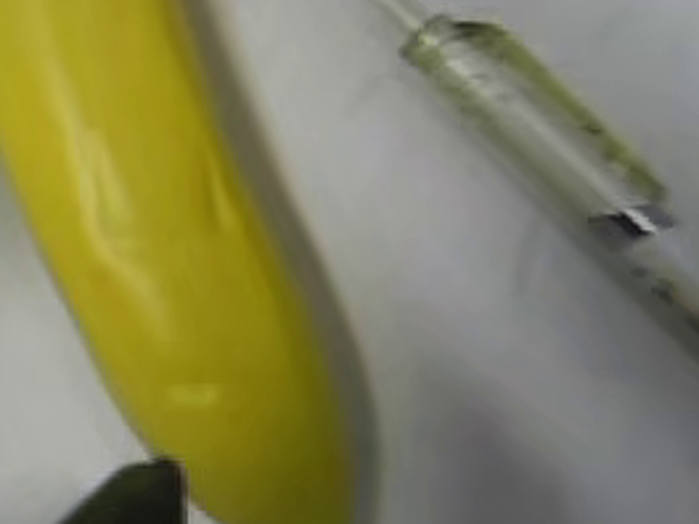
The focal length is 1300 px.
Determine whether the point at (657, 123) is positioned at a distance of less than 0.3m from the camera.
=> yes
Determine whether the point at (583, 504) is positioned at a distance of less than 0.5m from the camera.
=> yes
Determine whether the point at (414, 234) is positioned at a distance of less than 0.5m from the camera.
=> yes
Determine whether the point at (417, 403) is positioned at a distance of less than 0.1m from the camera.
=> no
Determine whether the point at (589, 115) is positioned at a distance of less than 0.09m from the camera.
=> no
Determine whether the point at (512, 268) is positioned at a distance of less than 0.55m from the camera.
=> yes
